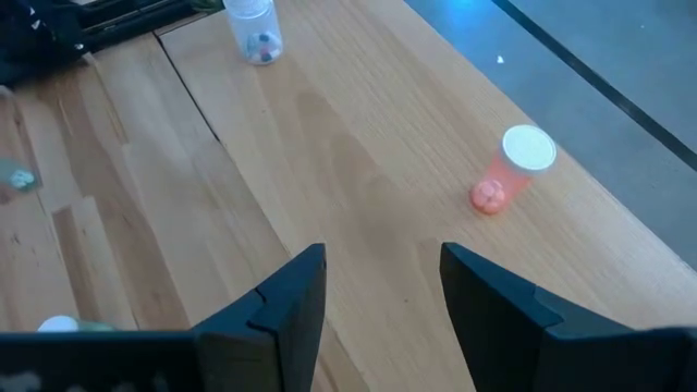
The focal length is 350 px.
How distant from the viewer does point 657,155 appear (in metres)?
1.42

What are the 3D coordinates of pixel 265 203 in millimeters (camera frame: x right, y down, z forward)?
(-58, 4, 226)

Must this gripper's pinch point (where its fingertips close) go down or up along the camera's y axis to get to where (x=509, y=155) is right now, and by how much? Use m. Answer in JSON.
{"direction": "up", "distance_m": 0.039}

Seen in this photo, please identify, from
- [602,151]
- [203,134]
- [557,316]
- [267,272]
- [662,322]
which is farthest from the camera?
[602,151]

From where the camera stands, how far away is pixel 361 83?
27.3 cm

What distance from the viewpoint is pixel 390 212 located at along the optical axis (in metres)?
0.22

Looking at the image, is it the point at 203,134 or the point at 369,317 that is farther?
the point at 203,134

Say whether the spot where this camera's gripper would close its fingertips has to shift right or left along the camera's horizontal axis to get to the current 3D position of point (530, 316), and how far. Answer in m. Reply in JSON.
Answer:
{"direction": "right", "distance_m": 0.020}

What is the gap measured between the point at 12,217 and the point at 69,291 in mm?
117

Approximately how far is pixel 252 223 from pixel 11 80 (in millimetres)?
376

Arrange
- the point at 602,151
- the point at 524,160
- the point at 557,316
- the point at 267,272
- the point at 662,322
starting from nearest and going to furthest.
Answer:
the point at 557,316 < the point at 524,160 < the point at 662,322 < the point at 267,272 < the point at 602,151

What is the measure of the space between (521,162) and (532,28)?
1936 mm

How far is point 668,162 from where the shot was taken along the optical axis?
140.7cm

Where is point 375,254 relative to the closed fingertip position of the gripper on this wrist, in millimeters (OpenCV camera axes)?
(1, 16, 103)

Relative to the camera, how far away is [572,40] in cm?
169.8

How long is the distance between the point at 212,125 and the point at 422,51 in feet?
0.57

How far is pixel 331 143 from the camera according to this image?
9.72 inches

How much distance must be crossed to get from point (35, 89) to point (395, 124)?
1.616 ft

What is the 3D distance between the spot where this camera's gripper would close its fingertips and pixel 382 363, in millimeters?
104

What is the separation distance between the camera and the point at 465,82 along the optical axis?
27.2cm

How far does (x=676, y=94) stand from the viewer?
156.0cm

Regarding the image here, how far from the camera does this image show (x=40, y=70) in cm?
45.3

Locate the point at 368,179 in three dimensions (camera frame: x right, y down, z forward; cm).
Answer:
(0.8, -1.2, 23.5)

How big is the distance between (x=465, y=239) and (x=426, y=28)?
0.626ft

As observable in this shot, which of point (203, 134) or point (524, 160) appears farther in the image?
point (203, 134)

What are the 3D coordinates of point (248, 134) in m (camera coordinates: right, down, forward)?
(-0.076, -0.044, 0.249)

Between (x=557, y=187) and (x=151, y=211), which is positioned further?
(x=151, y=211)
